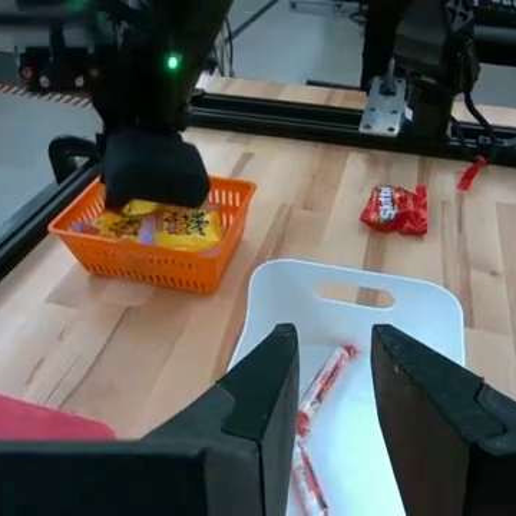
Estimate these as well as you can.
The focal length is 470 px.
<question>If the shiny red packet located at <396, 207> drifted to the right in the image and the yellow packet located at <189, 228> didn't move, would the two get closer horizontally?
1) yes
2) no</question>
<answer>2) no</answer>
<question>From the camera's view, which of the two is not the rightmost: the thin red-and-white candy stick located at <320, 386> or the yellow packet located at <189, 228>?
1) the yellow packet
2) the thin red-and-white candy stick</question>
<answer>1) the yellow packet</answer>
<question>To push the shiny red packet located at <396, 207> aside, should the gripper travel along the right or left part of the frame?
1) right
2) left</question>
<answer>1) right</answer>
